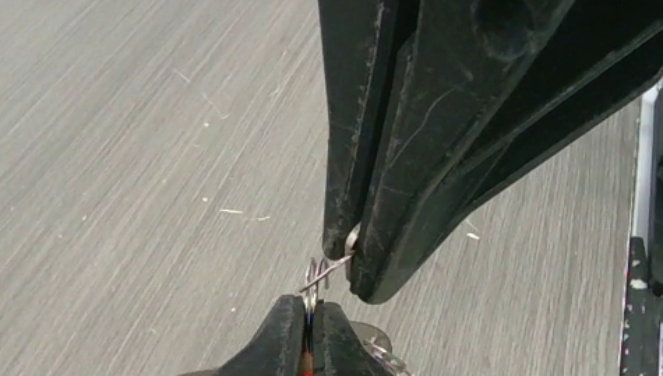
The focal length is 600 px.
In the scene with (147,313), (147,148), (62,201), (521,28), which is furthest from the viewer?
(147,148)

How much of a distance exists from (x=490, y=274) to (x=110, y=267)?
0.253 metres

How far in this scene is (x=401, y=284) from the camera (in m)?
0.136

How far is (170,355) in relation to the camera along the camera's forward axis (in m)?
0.354

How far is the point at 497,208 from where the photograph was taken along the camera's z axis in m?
0.418

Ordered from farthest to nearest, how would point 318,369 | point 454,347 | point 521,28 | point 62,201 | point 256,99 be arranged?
point 256,99 > point 62,201 > point 454,347 > point 318,369 > point 521,28

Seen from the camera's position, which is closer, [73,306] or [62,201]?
[73,306]

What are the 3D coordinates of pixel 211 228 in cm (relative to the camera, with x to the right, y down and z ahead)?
(-8.5, 2.9, 42.6)

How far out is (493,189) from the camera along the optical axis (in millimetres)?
131

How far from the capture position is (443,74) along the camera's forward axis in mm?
86

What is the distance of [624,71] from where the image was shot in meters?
0.118

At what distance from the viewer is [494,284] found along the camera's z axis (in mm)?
374

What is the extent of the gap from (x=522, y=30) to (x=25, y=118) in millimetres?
551

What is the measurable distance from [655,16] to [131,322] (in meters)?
0.346

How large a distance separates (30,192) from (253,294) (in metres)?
0.215

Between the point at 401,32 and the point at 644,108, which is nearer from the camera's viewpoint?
the point at 401,32

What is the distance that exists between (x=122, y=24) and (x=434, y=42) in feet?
2.034

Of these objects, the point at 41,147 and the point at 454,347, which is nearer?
the point at 454,347

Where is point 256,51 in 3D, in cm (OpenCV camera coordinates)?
(-7.2, -12.8, 58.2)

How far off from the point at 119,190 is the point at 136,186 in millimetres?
13

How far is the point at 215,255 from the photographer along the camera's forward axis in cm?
40.7

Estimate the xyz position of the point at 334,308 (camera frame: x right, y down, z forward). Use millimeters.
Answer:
(1, 27, 135)

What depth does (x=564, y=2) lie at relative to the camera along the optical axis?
0.226ft
